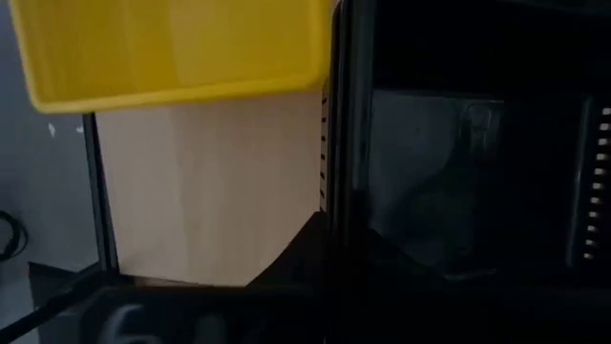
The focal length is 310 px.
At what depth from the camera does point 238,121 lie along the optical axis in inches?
8.53

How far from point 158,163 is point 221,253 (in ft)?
0.288

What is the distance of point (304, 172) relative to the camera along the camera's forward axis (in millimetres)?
203

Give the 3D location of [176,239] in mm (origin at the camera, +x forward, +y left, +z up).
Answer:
(251, 108, -53)

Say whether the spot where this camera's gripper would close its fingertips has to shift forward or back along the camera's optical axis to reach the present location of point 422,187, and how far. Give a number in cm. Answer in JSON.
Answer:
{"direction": "forward", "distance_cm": 6.1}

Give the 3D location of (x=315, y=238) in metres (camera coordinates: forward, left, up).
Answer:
(0.082, -0.002, -0.017)

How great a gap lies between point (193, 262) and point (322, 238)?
198 mm

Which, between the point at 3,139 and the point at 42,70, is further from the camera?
the point at 3,139

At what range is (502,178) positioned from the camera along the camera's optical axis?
180mm

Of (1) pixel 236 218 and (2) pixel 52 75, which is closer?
(2) pixel 52 75

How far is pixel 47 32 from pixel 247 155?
0.411 feet

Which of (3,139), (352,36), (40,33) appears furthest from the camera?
(3,139)

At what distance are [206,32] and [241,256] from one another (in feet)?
0.530

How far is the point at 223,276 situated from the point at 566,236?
0.236m

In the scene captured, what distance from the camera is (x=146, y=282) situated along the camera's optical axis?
0.266 meters

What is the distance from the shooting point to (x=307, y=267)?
0.217ft

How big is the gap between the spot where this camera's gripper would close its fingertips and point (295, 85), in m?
0.057

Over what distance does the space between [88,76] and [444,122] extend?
0.661 ft

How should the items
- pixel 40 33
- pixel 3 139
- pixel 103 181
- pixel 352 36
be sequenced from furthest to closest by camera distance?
1. pixel 3 139
2. pixel 103 181
3. pixel 40 33
4. pixel 352 36

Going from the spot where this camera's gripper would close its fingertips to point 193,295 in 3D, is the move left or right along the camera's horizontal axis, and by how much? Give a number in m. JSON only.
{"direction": "left", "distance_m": 0.023}

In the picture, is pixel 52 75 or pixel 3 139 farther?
pixel 3 139

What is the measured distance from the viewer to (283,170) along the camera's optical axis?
210mm

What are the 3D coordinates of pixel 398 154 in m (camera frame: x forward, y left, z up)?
(0.165, -0.048, 0.011)

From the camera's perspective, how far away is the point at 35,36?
0.496 feet

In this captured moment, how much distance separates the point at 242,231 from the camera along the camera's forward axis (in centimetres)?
22.8

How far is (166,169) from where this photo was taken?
245mm

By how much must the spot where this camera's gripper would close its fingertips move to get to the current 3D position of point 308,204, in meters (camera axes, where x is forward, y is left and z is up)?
(0.096, 0.010, 0.000)
